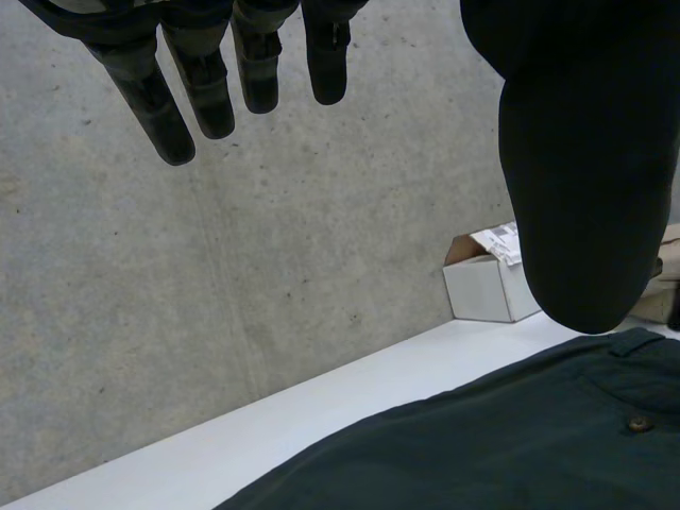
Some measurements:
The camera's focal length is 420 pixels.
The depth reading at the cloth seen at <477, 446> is 28.7cm.
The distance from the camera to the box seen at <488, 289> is 76.9cm.
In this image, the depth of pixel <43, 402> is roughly 56.4cm.
